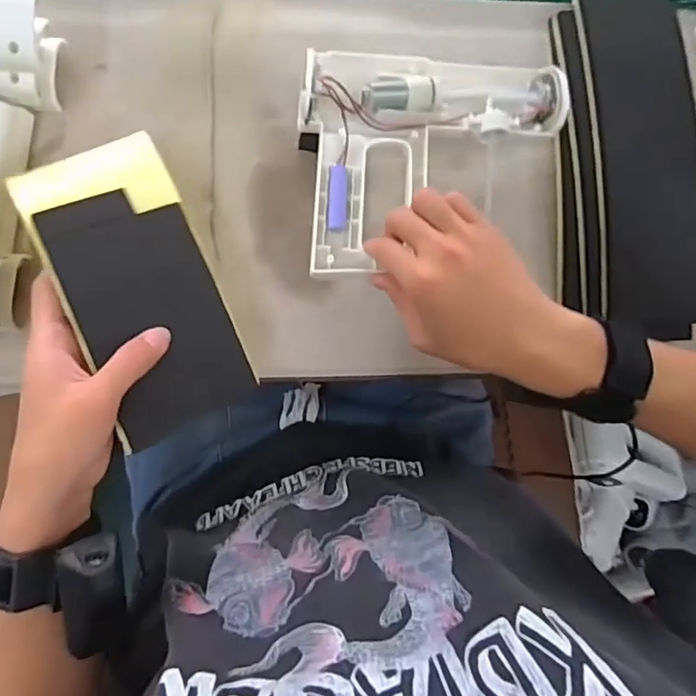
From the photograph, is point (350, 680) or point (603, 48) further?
point (603, 48)

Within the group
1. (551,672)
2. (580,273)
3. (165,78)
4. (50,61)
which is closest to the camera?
(551,672)

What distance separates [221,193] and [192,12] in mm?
164

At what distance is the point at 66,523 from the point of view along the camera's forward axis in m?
0.329

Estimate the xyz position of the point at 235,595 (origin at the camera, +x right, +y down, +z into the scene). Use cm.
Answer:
(-7.4, 15.3, 37.3)

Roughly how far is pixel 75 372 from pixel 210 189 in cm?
20.1

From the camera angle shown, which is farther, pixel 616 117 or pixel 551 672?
pixel 616 117

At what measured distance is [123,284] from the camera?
0.401 m

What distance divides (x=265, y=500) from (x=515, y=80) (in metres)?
0.418

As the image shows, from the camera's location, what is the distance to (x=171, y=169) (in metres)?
0.437

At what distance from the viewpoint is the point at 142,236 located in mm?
402

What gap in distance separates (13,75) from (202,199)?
0.532 ft

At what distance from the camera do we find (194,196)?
44.1cm

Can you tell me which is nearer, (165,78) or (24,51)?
(24,51)

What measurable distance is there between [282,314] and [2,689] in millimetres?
291

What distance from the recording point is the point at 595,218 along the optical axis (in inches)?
18.51

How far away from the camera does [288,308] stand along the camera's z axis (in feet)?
1.488

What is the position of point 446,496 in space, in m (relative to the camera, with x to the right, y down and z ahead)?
(0.074, 0.110, 0.457)

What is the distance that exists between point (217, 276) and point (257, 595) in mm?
229

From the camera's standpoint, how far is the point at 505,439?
1.043 m

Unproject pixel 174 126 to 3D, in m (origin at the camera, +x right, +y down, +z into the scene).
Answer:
(-0.150, -0.193, 0.438)

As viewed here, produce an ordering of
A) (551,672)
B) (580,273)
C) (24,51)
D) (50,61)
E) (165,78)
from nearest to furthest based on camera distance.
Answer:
(551,672), (24,51), (50,61), (165,78), (580,273)

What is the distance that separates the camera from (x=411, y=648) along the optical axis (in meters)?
0.302
